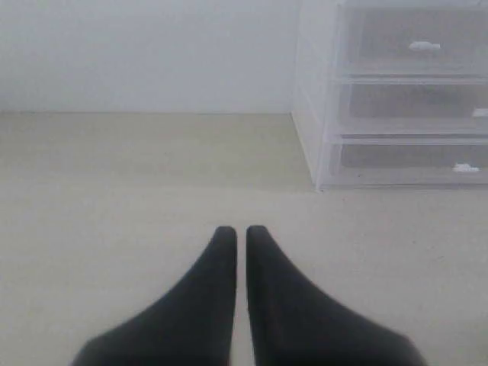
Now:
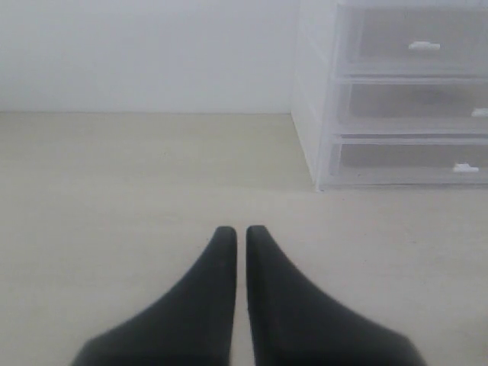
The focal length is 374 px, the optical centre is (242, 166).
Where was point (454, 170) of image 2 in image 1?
[454, 170]
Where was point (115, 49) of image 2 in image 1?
[116, 49]
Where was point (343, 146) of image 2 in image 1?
[343, 146]
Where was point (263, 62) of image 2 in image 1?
[263, 62]
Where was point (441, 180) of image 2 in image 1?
[442, 180]
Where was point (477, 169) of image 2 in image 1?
[478, 169]
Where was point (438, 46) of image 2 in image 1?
[438, 46]
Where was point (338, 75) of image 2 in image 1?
[338, 75]
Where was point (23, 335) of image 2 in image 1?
[22, 335]
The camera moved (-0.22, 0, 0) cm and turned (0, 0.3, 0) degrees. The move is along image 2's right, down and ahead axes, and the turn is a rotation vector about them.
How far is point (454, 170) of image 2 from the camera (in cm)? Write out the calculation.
Same point in image 1: (454, 170)
Lens distortion: small
With the camera's turn undone = (454, 170) rotated by (0, -0.3, 0) degrees = (451, 170)
Shift in x = 451 - 454 = -3 px, too small to triangulate
Estimated depth: about 47.1 cm
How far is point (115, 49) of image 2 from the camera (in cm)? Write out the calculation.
Same point in image 1: (116, 49)
Lens distortion: small
With the camera's turn undone = (116, 49) rotated by (0, -0.3, 0) degrees = (114, 49)
Shift in x = 114 - 115 = -1 px, too small to triangulate
Estimated depth: about 62.1 cm
